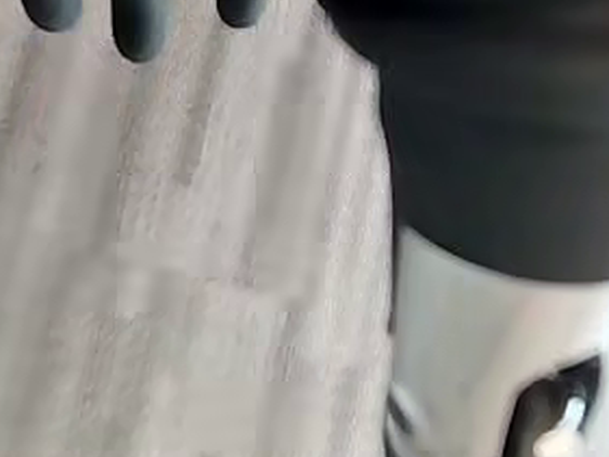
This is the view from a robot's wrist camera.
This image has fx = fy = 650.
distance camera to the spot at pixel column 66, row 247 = 0.608 meters.
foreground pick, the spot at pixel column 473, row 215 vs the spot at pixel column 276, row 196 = The spot at pixel column 473, row 215.
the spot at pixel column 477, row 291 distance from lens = 0.077 meters.
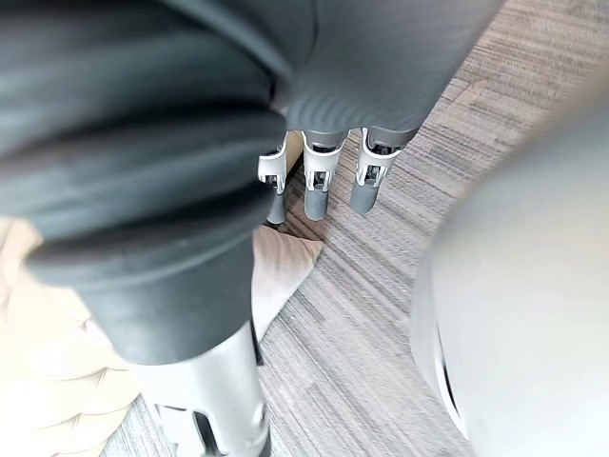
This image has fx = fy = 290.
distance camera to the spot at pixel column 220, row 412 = 0.068 meters.
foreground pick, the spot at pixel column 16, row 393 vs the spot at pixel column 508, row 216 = The spot at pixel column 508, row 216.
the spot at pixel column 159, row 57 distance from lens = 0.040 meters.
